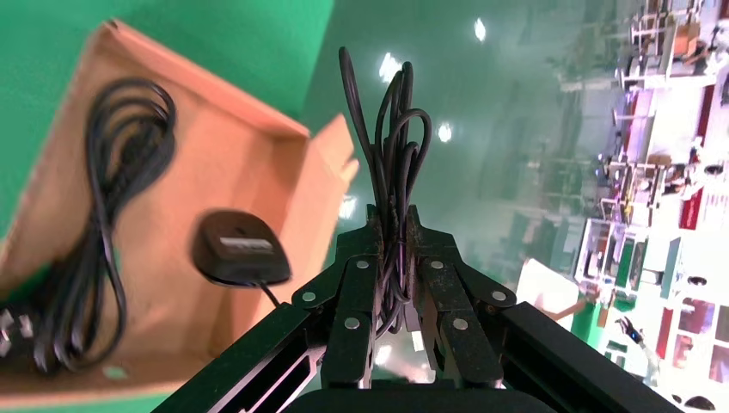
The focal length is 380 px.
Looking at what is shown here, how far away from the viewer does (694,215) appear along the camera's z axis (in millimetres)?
3164

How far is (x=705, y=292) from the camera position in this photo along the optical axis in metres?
3.030

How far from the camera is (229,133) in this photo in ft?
1.146

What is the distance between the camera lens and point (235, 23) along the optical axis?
1.108 ft

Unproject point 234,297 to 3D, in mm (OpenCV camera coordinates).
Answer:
(-134, 87, 377)

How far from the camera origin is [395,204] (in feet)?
0.491

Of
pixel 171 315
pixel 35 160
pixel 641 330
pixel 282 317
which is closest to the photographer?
pixel 282 317

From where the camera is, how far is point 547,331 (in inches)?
3.43

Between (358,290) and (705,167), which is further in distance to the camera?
(705,167)

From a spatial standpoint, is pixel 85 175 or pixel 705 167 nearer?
pixel 85 175

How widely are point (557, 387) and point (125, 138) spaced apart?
1.036 ft

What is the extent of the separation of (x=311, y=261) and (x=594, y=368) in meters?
0.387

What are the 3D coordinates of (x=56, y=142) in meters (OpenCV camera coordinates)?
(-0.211, -0.046, 0.252)

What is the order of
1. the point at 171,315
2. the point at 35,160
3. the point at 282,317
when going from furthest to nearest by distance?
the point at 171,315, the point at 35,160, the point at 282,317

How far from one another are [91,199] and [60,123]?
5.5cm

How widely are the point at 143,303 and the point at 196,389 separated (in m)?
0.292

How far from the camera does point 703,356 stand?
9.658 ft

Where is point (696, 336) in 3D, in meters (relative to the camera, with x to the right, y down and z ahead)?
(2.655, 1.016, 2.992)

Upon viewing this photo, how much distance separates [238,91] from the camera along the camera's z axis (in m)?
0.306

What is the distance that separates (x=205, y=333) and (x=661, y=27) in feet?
14.863

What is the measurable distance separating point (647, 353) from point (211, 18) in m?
3.945

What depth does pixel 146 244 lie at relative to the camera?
310mm

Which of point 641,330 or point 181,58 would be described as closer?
point 181,58
